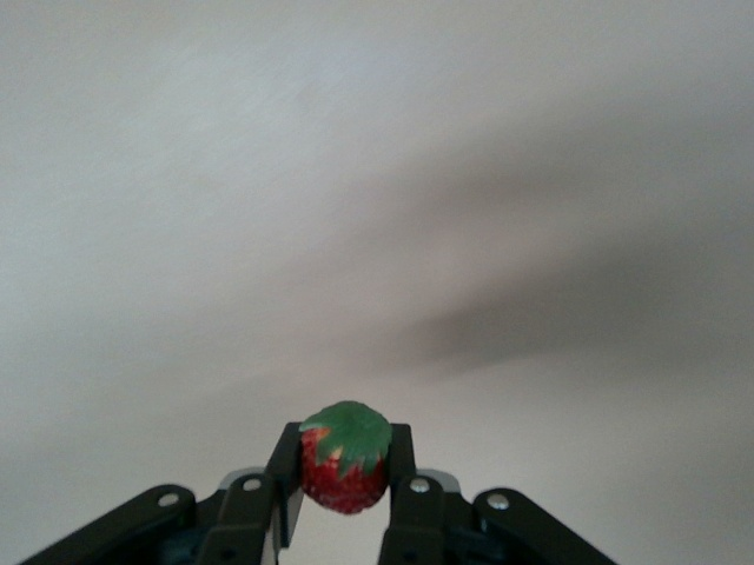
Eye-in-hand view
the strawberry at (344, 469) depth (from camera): 13.0 cm
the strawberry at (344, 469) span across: 2.5 cm
